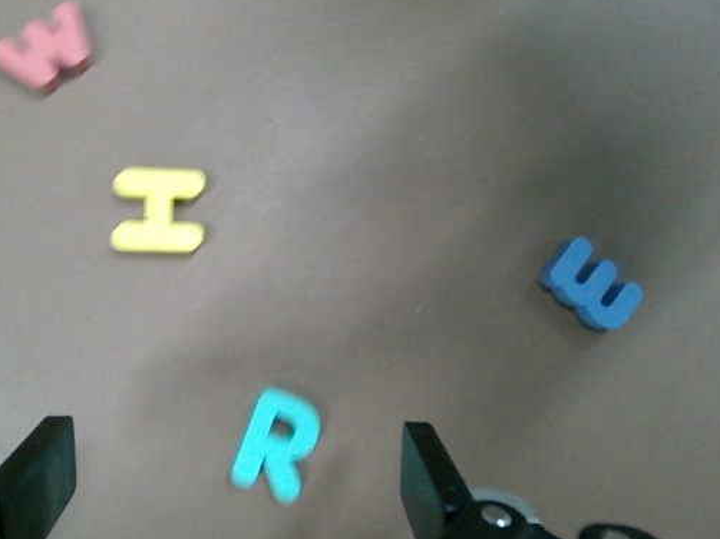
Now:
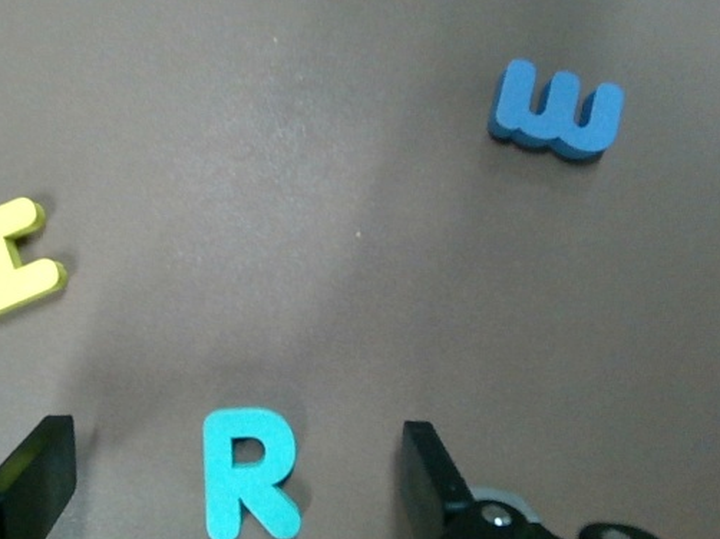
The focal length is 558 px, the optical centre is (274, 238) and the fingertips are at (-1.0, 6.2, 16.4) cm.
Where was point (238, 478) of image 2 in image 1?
[268, 444]
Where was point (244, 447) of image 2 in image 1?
[277, 423]
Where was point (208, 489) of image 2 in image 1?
[244, 443]
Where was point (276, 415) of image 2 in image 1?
[312, 409]
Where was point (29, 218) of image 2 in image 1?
[196, 190]
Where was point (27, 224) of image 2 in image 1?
[193, 194]
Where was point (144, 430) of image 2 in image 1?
[213, 383]
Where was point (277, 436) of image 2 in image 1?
[308, 426]
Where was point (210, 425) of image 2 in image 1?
[263, 398]
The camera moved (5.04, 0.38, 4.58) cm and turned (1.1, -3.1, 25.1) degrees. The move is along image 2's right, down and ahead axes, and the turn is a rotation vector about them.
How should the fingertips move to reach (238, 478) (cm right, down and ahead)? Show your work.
Same point in image 1: (268, 444)
Lens distortion: small
Without the rotation = (268, 444) rotated by (-1.1, 3.1, -25.1) degrees = (389, 433)
Shift in x = 389 - 238 = 151 px
Pixels from centre = 389 - 274 = 115 px
Depth = (focal length * move right - pixels from centre * move ahead) / shift = (558 * 5.04 - 115 * 4.58) / 151 = (2812.32 - 526.7) / 151 = 2285.62 / 151 = 15.1 cm
Right of the camera = (x - centre x) * depth / focal length = (238 - 274) * 15.1 / 558 = -1.0 cm
Down from the camera = (y - centre y) * depth / focal length = (478 - 238) * 15.1 / 558 = 6.5 cm
Offset = (right, down, depth) - fingertips = (-1.0, 6.5, 15.1) - (-1.0, 6.2, 16.4) = (0.0, 0.3, -1.3) cm
Between the fingers? yes
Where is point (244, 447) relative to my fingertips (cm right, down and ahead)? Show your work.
Same point in image 1: (277, 423)
Lens distortion: small
Without the rotation = (277, 423) rotated by (-1.1, 3.1, -25.1) degrees = (388, 410)
Shift in x = 388 - 244 = 144 px
Pixels from centre = 388 - 274 = 114 px
Depth = (focal length * move right - pixels from centre * move ahead) / shift = (558 * 5.04 - 114 * 4.58) / 144 = (2812.32 - 522.12) / 144 = 2290.2 / 144 = 15.9 cm
Right of the camera = (x - centre x) * depth / focal length = (244 - 274) * 15.9 / 558 = -0.9 cm
Down from the camera = (y - centre y) * depth / focal length = (447 - 238) * 15.9 / 558 = 6.0 cm
Offset = (right, down, depth) - fingertips = (-0.9, 6.0, 15.9) - (-1.0, 6.2, 16.4) = (0.1, -0.2, -0.5) cm
Between the fingers? yes
